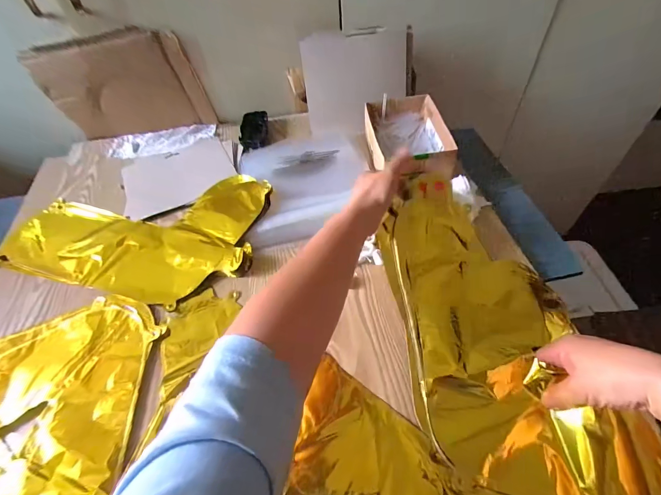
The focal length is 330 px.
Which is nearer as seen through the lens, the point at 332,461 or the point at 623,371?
the point at 623,371

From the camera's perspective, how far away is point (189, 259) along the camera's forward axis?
508 mm

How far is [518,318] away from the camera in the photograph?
1.256ft

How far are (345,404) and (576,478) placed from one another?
22.9 cm

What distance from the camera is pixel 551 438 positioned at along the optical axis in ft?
1.011

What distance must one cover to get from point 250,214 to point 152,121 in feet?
1.356

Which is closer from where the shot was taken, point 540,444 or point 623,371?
point 623,371

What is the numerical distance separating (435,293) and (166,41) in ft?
2.232

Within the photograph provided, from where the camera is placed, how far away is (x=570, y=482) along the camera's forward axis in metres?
0.290

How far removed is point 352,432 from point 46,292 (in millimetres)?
504

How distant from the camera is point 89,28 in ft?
2.079

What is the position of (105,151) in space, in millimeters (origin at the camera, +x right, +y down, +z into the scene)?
(-483, -205, 732)

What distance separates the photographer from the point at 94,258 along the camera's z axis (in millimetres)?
512

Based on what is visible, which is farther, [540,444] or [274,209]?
[274,209]

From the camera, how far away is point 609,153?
2.977 ft

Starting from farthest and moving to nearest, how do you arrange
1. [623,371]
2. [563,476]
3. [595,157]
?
[595,157]
[563,476]
[623,371]

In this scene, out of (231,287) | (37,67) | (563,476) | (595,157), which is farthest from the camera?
(595,157)

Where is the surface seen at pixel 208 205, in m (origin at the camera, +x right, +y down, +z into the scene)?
(-0.208, -0.071, 0.572)

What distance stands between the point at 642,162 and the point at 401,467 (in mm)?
1063

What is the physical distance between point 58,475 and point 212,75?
27.87 inches

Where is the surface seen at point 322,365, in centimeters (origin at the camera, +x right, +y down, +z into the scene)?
(-0.9, 14.3, 39.1)

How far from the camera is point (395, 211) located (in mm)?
472

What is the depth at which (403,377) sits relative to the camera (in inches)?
14.54
